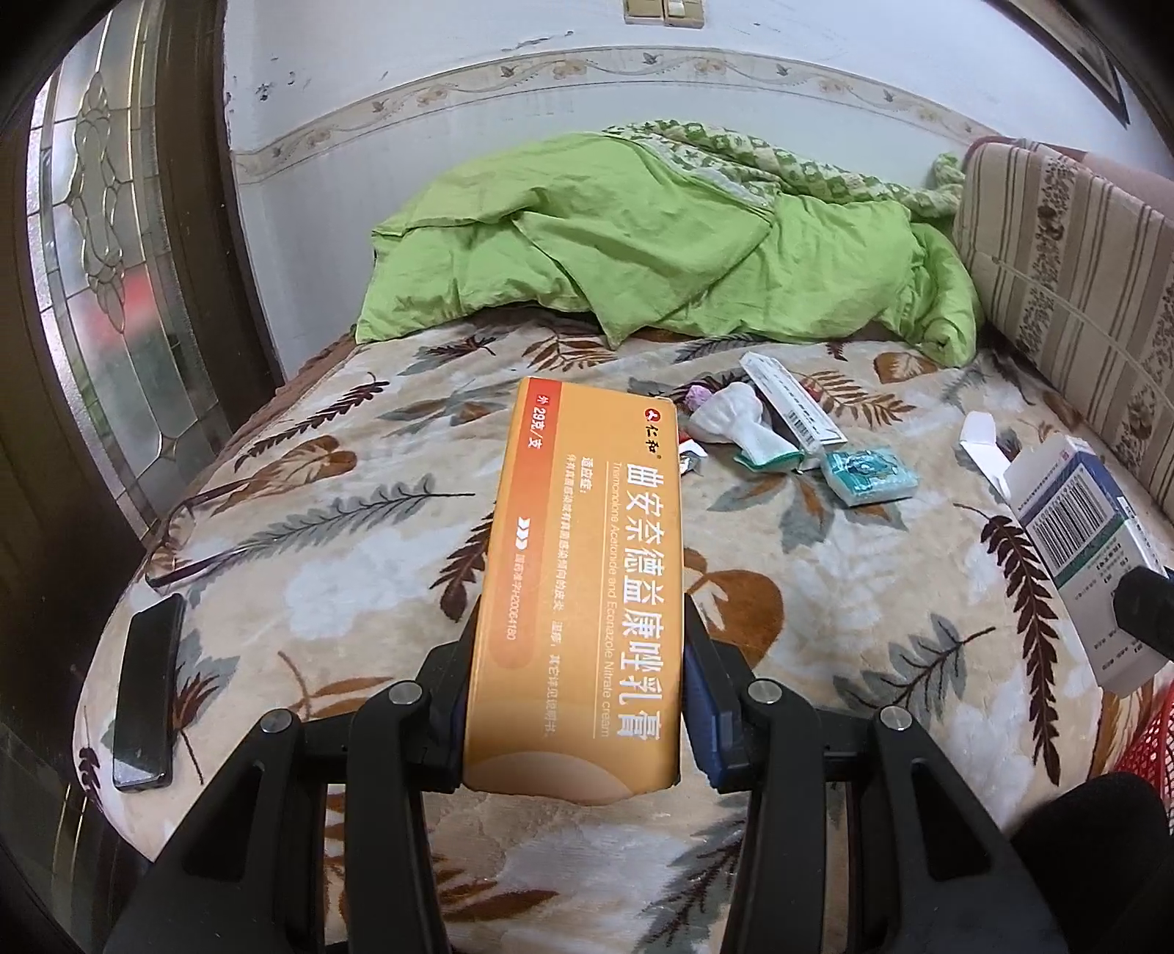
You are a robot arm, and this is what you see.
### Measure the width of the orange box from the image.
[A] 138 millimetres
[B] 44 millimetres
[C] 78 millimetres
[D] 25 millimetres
B

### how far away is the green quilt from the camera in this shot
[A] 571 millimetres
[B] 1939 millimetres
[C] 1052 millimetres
A

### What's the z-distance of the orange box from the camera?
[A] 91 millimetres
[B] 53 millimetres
A

